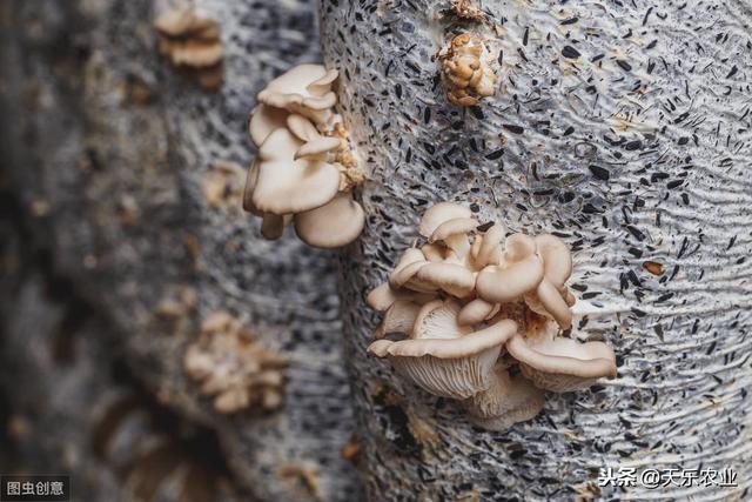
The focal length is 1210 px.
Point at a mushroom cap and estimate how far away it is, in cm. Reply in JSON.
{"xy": [449, 360], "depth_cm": 39.1}
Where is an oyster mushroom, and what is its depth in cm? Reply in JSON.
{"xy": [302, 161], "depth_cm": 42.8}
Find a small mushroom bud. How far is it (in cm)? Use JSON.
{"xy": [467, 69], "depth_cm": 38.8}
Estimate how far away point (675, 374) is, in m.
0.430
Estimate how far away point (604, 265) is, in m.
0.412
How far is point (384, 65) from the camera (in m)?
0.419
